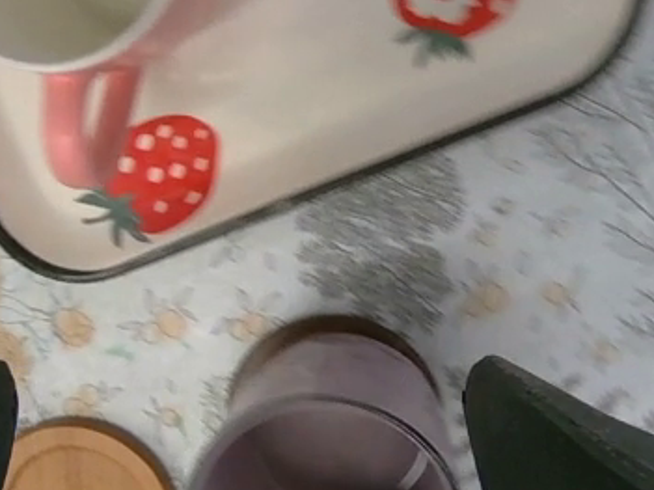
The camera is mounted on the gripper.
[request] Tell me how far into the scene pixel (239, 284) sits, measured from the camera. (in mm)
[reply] 335 millimeters.
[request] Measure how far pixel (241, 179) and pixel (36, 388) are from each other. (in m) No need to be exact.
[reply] 0.13 meters.
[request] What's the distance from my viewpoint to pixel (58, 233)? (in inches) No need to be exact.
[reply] 13 inches.
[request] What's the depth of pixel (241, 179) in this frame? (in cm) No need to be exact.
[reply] 32 centimeters.
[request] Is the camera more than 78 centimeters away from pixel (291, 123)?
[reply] No.
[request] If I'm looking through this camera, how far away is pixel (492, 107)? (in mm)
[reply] 307 millimeters.
